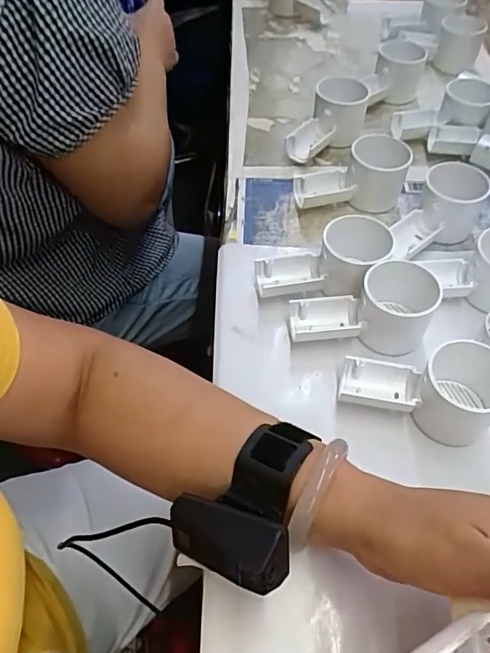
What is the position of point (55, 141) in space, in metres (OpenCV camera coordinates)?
(-0.161, -0.157, 0.449)

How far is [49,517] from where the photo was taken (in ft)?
1.58

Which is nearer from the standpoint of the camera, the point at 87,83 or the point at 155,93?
the point at 87,83

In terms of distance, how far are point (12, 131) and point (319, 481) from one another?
37.5 centimetres

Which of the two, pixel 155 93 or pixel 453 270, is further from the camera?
pixel 155 93

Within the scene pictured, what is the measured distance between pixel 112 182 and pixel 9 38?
180 millimetres

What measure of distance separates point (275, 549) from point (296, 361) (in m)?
0.18

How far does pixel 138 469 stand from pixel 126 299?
39.1 cm

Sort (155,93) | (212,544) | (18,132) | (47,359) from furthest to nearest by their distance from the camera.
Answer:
(155,93)
(18,132)
(47,359)
(212,544)

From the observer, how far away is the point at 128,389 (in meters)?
0.32

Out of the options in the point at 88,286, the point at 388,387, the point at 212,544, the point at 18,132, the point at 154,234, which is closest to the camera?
the point at 212,544

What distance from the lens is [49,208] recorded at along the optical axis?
0.54 metres

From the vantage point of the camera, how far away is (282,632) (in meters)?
0.27

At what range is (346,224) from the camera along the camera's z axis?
1.424ft

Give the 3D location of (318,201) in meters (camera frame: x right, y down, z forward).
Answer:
(0.073, -0.122, 0.499)

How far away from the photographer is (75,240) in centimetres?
61.1

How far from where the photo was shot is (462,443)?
13.77 inches

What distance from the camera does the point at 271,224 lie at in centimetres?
50.3

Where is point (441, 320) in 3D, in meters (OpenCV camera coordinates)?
(0.168, -0.005, 0.419)

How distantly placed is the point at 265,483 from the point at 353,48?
69.4 cm

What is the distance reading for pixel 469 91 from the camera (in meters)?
0.57

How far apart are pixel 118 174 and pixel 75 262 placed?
126 millimetres

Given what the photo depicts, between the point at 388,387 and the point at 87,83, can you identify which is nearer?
the point at 388,387
